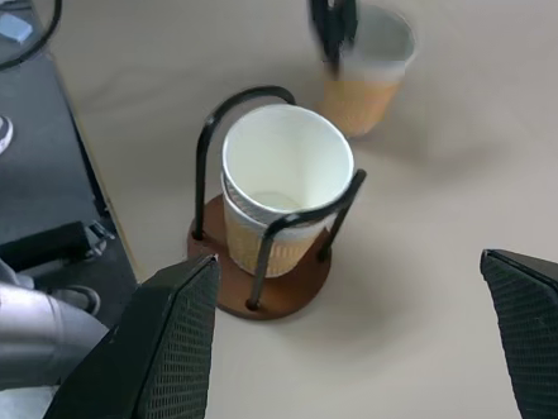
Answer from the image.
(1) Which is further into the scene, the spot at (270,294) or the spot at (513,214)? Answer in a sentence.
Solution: I think the spot at (513,214).
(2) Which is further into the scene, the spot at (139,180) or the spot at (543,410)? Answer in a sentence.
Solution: I think the spot at (139,180).
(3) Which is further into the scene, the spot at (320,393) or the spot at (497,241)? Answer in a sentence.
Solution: I think the spot at (497,241).
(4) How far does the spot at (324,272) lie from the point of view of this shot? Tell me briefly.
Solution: Somewhere near 35.8 cm.
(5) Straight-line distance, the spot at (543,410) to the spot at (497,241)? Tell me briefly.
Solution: About 34.9 cm.
